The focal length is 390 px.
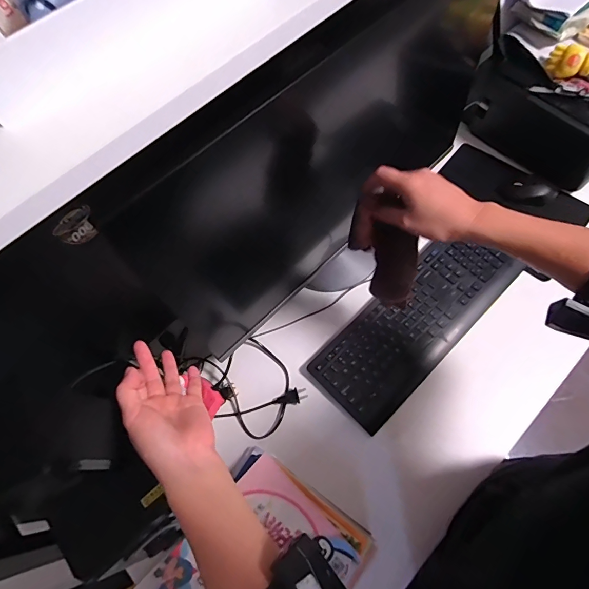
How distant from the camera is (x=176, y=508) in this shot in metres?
0.321

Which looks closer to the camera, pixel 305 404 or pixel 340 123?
pixel 305 404

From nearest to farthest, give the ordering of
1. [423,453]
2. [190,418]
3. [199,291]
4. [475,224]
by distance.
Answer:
[190,418] → [475,224] → [423,453] → [199,291]

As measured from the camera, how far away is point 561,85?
2.249 ft

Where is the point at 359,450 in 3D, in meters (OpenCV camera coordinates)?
(0.104, 0.249, 0.618)

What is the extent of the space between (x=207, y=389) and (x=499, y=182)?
0.675 m

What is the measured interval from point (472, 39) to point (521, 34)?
0.085 meters

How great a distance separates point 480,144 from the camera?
844 mm

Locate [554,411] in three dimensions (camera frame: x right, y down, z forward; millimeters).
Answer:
(885, 397, 1316)

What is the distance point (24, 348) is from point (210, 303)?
0.285 m

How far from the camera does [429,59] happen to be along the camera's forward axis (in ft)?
2.586

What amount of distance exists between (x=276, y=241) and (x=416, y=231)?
355 millimetres

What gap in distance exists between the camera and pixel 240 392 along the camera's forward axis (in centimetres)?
65.2

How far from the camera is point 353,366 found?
643 mm

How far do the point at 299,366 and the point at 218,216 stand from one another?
11.96 inches

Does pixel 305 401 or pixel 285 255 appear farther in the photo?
pixel 285 255

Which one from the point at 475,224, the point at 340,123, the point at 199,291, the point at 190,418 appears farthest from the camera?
the point at 340,123

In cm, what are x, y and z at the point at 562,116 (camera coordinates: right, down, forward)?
(48.0, -31.8, 69.4)

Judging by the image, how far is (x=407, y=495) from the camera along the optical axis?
58.9 centimetres

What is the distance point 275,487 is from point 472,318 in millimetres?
425

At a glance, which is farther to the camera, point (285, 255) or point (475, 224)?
point (285, 255)

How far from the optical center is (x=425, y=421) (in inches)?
25.12

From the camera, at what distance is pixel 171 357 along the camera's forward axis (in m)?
0.461
